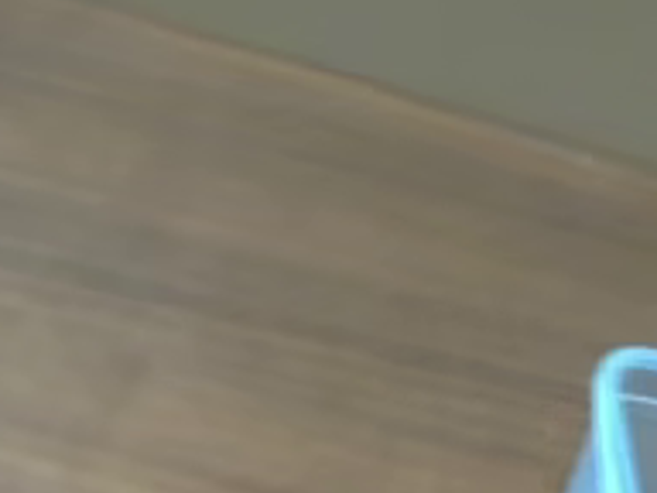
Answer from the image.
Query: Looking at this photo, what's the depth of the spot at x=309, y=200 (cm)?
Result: ~53.9 centimetres
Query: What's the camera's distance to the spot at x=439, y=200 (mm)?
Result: ~568 millimetres
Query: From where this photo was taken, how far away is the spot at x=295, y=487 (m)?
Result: ~0.389 metres
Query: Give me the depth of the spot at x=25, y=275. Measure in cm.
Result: ~44.6 centimetres
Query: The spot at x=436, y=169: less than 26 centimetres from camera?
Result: no
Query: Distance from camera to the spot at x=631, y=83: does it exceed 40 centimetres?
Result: yes
